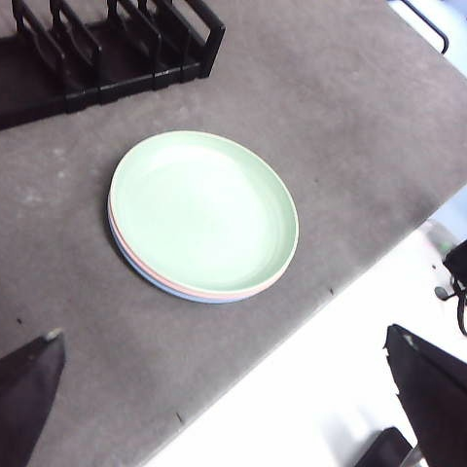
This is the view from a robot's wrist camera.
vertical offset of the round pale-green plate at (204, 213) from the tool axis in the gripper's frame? down: 8.0 centimetres
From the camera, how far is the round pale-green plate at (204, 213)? about 49.0 centimetres
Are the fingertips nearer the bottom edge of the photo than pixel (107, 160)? yes
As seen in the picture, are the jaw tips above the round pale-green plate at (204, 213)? no
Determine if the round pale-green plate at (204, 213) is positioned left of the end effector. yes
